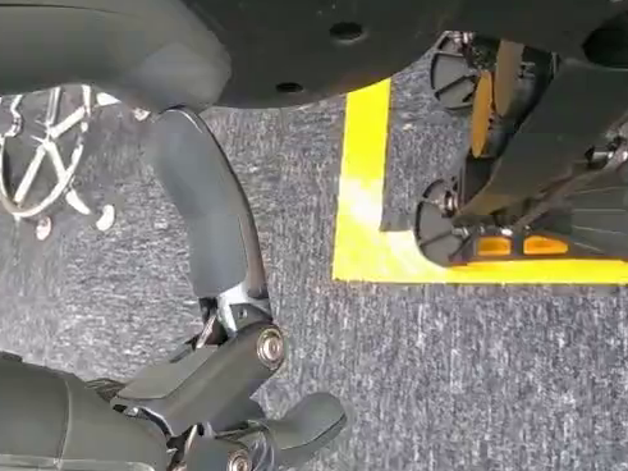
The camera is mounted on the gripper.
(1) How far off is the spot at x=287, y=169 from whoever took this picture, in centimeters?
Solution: about 76.4 cm
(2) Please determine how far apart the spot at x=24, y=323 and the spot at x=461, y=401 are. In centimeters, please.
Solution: about 84.0 cm
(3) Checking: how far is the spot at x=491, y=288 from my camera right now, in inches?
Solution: about 23.7 in
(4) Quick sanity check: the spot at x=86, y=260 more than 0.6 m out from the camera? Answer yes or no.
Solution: yes
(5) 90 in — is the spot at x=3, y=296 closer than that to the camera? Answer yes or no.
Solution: yes
